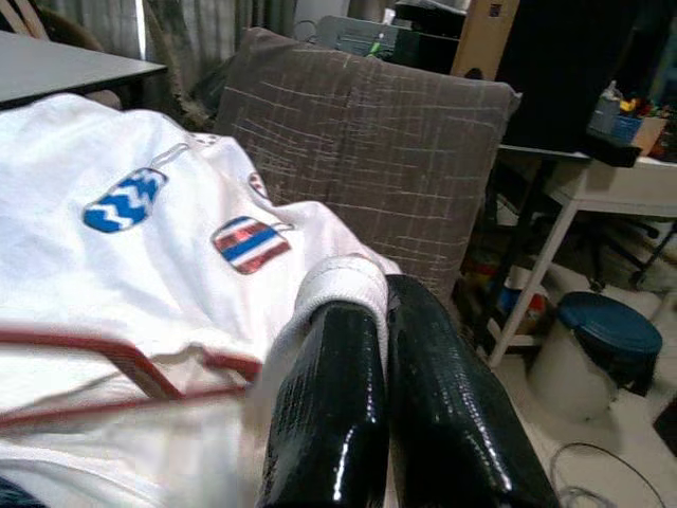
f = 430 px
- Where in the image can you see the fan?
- Not visible.
- Which one is closer up, the point at 28,347 or the point at 289,213?
- The point at 28,347.
- Find a dark blue round bin and give the pixel.
- 599,339
